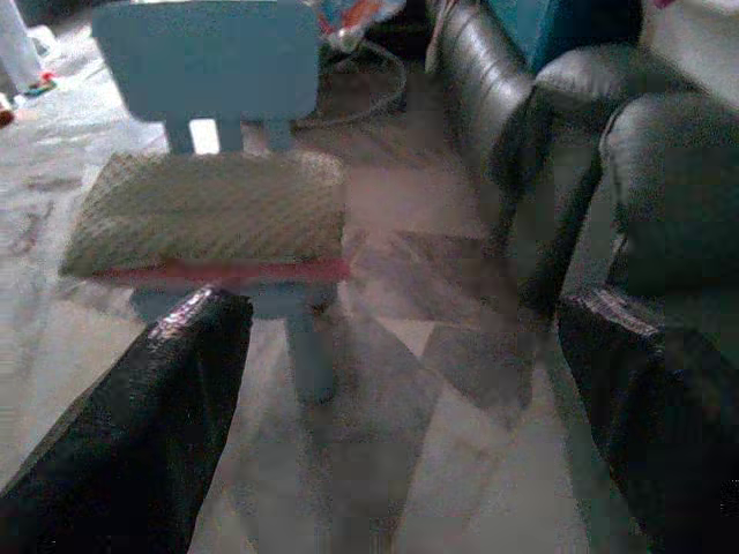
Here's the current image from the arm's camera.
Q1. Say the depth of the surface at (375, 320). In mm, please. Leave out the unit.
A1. 1086

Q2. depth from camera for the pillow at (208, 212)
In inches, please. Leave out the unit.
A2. 28.2

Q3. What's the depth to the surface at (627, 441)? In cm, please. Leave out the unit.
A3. 8.1

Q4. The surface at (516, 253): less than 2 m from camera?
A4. yes

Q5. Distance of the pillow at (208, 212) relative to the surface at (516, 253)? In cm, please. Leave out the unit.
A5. 65.2

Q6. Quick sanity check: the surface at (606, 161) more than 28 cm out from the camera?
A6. yes

